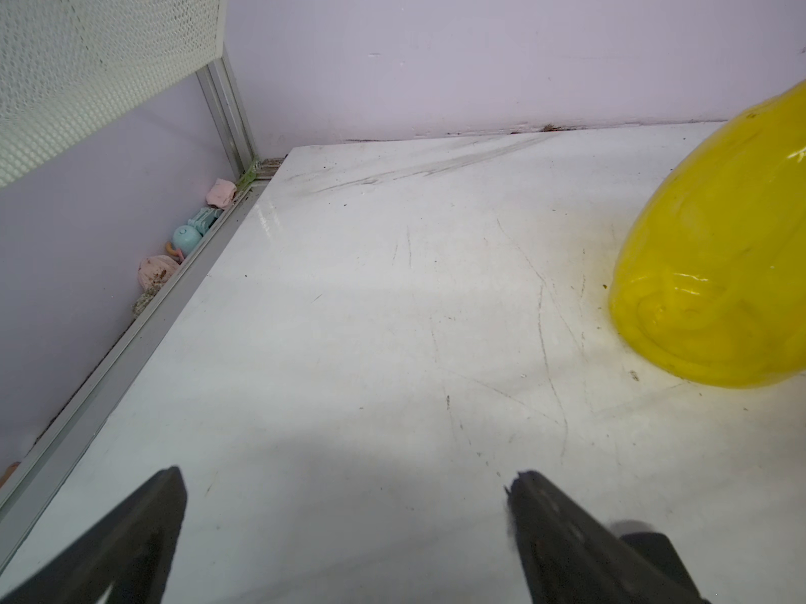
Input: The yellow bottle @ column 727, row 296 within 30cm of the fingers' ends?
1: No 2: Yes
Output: 2
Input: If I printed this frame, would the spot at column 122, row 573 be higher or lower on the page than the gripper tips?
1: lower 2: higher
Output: 1
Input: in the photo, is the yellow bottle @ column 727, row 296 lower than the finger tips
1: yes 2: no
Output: 2
